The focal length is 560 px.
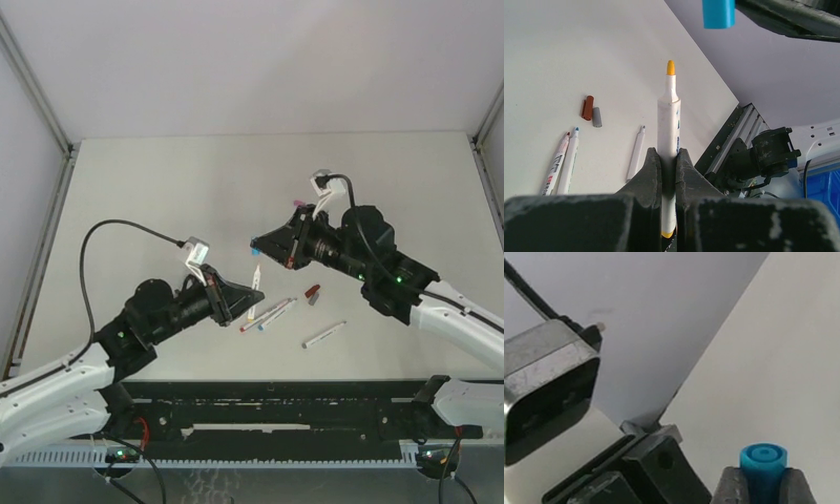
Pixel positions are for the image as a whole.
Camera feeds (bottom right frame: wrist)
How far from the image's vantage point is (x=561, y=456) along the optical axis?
0.751 ft

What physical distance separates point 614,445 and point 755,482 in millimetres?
120

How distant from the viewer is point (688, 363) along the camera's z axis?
32.01 inches

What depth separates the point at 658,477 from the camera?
0.737 ft

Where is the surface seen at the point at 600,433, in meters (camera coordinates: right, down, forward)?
(-0.029, 0.024, 0.241)

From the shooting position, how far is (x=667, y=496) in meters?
0.223

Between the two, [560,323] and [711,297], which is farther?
[711,297]

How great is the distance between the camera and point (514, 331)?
2.353 ft

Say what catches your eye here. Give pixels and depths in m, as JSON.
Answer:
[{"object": "blue cap", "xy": [764, 473], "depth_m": 0.129}]

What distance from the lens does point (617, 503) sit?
0.212 m

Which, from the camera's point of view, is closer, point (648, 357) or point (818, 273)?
point (818, 273)

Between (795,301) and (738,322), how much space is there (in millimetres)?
95

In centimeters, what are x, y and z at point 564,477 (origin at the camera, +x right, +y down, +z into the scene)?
(-4.1, 3.9, 22.8)

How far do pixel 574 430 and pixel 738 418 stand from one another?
0.407m

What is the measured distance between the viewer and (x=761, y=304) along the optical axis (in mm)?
675

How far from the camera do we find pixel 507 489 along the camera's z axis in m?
0.215

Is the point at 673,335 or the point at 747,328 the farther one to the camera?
the point at 673,335

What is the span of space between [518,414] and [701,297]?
1.953 feet
